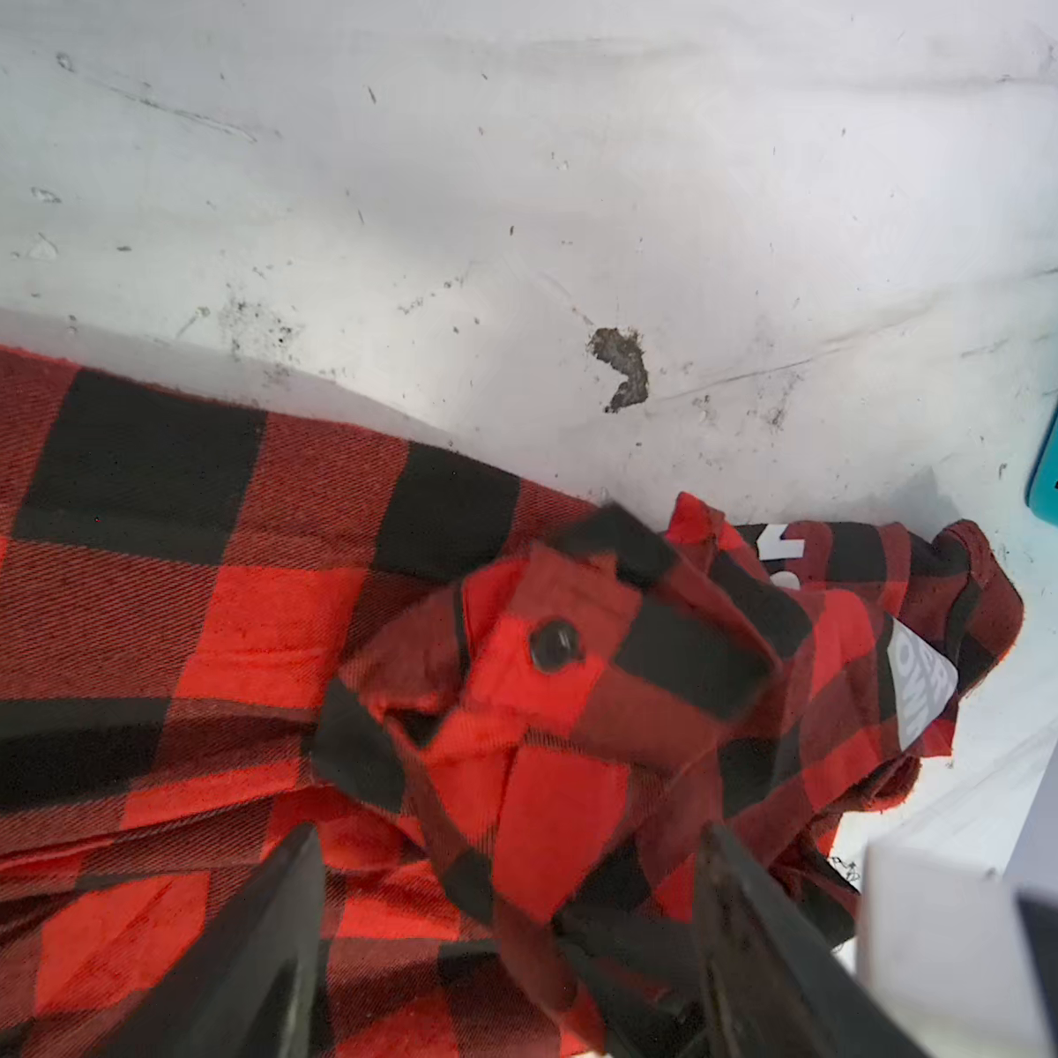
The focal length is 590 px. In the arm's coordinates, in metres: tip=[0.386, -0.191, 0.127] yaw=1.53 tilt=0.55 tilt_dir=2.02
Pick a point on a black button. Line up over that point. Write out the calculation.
Black button: pixel (554, 645)
Spot straight below the gripper: (384, 676)
Gap right in the picture: about 0.038 m
Gap up in the picture: about 0.009 m
Picture right, in the arm's axes = (cos(yaw), sin(yaw)) = (cos(1.53), sin(1.53)) = (0.041, 0.999)
Picture up, in the arm's axes = (-sin(yaw), cos(yaw)) = (-0.999, 0.041)
Move = gap right * picture right + gap up * picture up = 0.038 * (0.041, 0.999) + 0.009 * (-0.999, 0.041) = (-0.007, 0.038) m
New position = tip + move = (0.386, -0.191) + (-0.007, 0.038) = (0.379, -0.153) m
Distance to move = sqrt((-0.007)^2 + 0.038^2) = 0.039 m
Lined up to begin with (within 0.02 m)? 0.039 >= 0.02, so no
